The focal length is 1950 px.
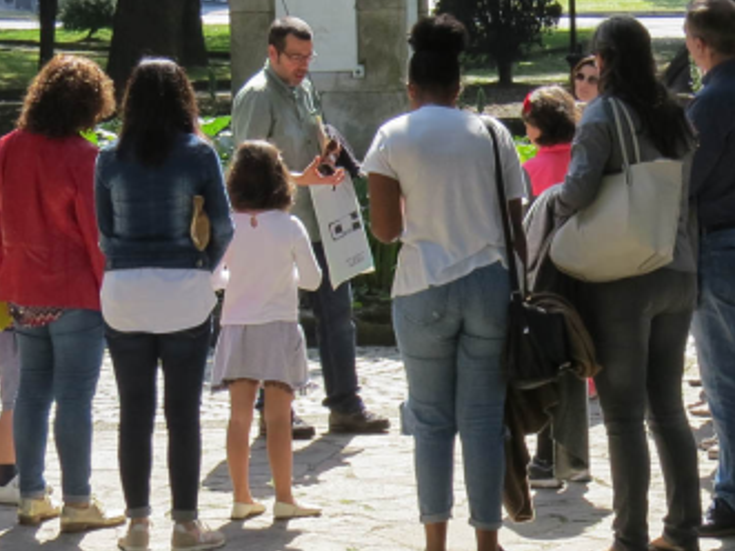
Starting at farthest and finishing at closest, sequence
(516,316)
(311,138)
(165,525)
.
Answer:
(311,138)
(165,525)
(516,316)

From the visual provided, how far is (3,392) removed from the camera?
24.1 feet

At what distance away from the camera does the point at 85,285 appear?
21.8 ft

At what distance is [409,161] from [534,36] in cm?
3157

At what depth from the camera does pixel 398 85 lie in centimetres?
1169

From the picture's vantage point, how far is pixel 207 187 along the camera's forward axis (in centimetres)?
632

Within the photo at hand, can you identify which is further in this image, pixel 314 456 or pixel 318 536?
pixel 314 456

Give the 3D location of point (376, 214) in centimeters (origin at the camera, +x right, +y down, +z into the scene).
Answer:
(3, -18, 586)

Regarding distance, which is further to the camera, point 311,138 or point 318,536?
point 311,138

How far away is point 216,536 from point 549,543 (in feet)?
3.64

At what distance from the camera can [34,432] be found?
22.8 ft

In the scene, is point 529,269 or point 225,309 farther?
point 225,309

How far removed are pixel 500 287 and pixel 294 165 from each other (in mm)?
2566

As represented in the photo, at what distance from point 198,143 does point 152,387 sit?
817 millimetres

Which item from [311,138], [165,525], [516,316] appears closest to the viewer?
[516,316]

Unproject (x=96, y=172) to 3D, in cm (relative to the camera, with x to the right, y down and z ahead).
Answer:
(-87, -34, 638)

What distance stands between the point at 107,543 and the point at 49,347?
0.70 metres

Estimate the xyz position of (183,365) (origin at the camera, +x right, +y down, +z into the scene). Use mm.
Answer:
(-593, 290, 6385)

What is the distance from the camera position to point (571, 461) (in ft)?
21.1

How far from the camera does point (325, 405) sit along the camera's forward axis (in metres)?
8.49

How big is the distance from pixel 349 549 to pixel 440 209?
1.35 metres

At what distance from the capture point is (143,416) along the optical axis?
645 cm

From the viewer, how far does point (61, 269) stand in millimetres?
6636
